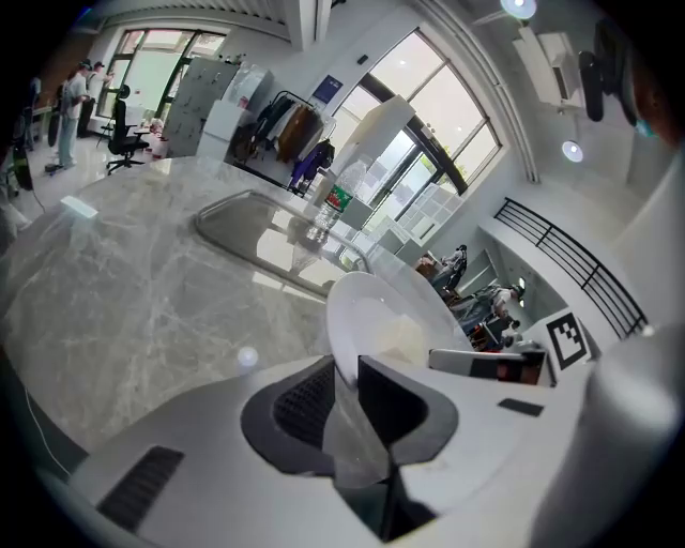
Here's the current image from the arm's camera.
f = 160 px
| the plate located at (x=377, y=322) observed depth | 6.2in |
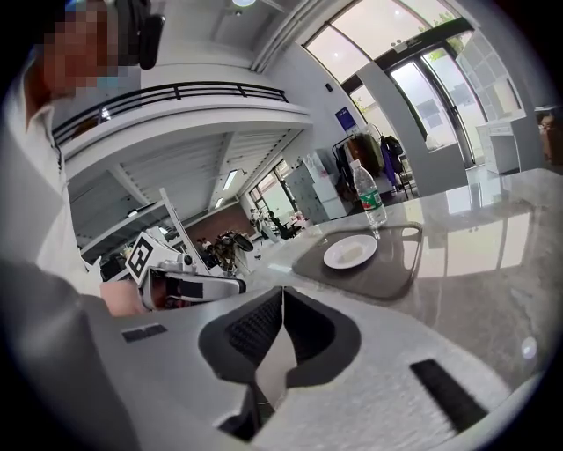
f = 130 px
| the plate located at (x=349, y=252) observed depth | 14.0in |
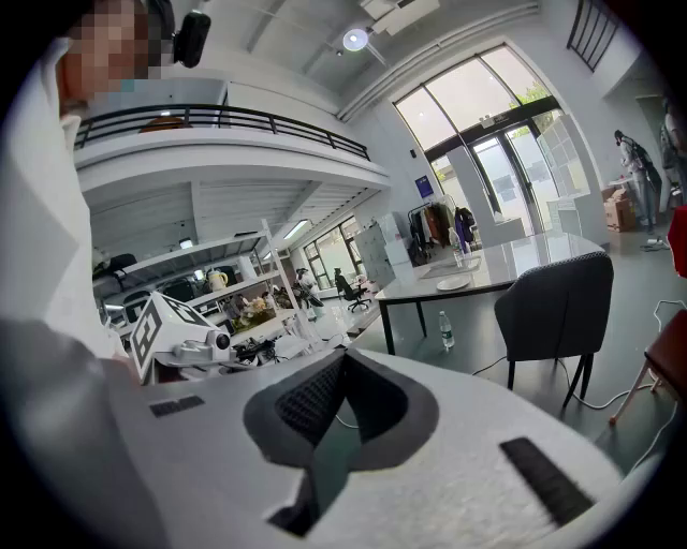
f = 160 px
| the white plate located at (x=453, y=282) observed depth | 26.3in |
